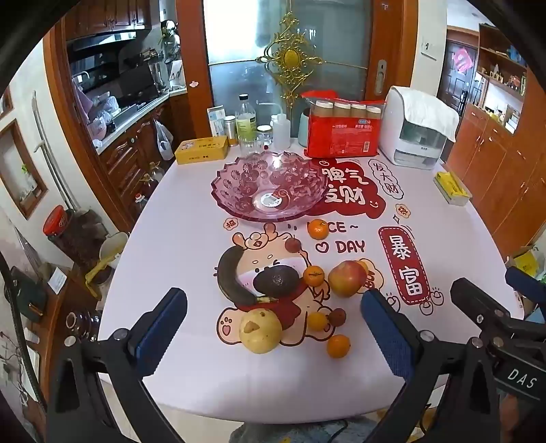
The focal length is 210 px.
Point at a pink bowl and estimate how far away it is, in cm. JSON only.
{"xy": [266, 186], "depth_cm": 57.4}
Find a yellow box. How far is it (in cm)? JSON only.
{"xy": [209, 148], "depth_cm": 65.3}
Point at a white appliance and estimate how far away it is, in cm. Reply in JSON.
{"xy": [418, 123], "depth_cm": 49.2}
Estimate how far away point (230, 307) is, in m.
0.359
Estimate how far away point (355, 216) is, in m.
0.498
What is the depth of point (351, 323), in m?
0.332
